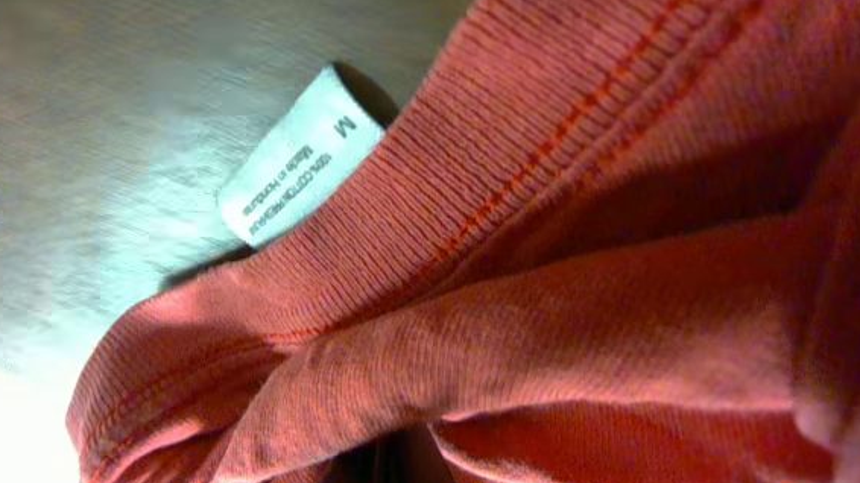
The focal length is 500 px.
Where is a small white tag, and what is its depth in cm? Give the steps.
Position in the image: (312, 151)
Edges: (267, 135), (332, 192)
Size in the image = √((332 - 267)² + (192 - 135)²) = 86 px
Actual size ≈ 1.3 cm
Depth = focal length · actual size / size in the image = 500 · 1.3 / 86 = 7.6 cm
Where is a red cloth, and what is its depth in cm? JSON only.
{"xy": [572, 287], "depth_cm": 6.8}
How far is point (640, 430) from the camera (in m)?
0.079
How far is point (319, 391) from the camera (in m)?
0.084
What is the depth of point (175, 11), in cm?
6.6
